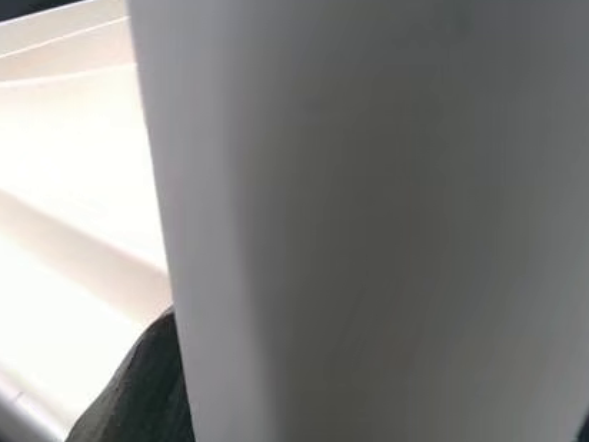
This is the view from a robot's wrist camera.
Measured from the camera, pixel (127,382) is 6 centimetres away.
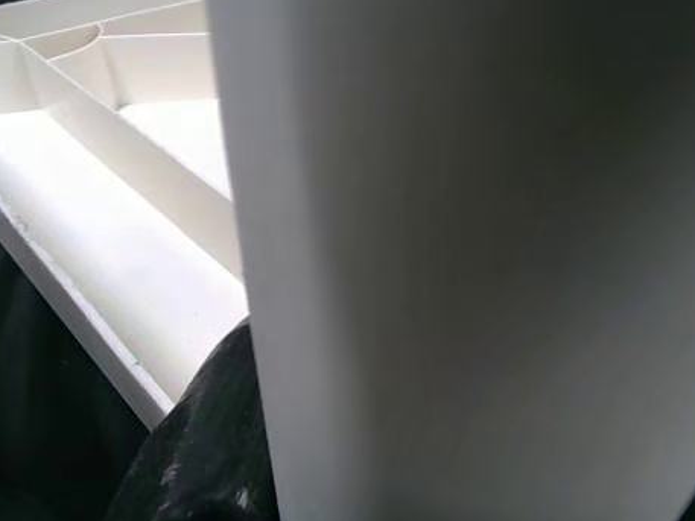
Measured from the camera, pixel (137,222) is 21 centimetres away.
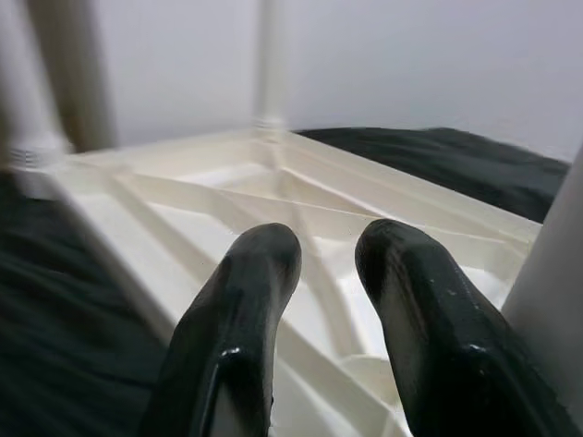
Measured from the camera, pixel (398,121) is 79 centimetres away.
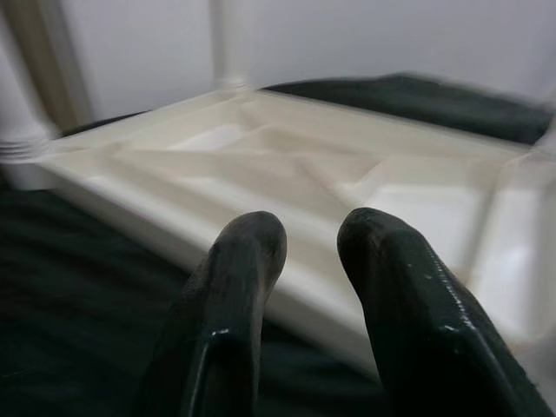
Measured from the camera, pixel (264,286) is 8 centimetres away.
